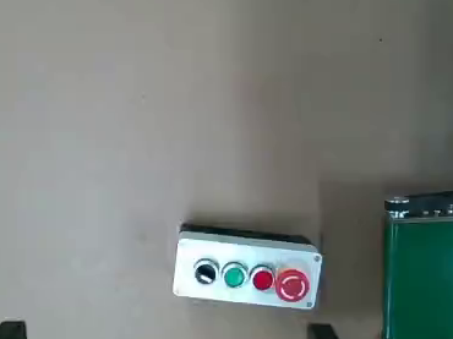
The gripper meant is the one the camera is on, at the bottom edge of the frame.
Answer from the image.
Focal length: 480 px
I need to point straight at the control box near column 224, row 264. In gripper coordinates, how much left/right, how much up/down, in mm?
right: 36 / down: 102
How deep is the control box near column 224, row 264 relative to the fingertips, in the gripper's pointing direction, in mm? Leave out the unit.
390
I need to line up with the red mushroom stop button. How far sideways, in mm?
right: 113
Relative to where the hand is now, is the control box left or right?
right
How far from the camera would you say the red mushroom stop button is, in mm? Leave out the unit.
541
